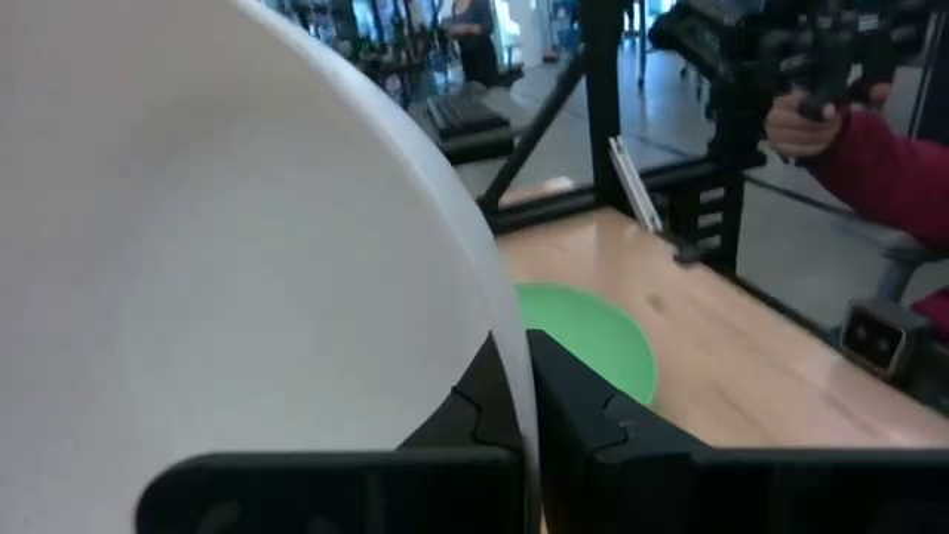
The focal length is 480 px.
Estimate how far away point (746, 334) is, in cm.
44.2
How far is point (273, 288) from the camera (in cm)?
13.0
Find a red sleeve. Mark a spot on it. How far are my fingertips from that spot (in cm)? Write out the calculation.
Where the fingertips would meet: pixel (522, 356), depth ≈ 11.0 cm
Red sleeve: pixel (881, 169), depth ≈ 66.7 cm
Ahead = object depth - fingertip depth = 66.7 - 11.0 = 55.7 cm
Right of the fingertips ≈ 55.7 cm
Down from the fingertips ≈ -16.3 cm
Distance = sqrt(ahead^2 + right^2 + down^2) = sqrt(55.7^2 + 55.7^2 + (-16.3)^2) = 80.4 cm
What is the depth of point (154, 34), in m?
0.105
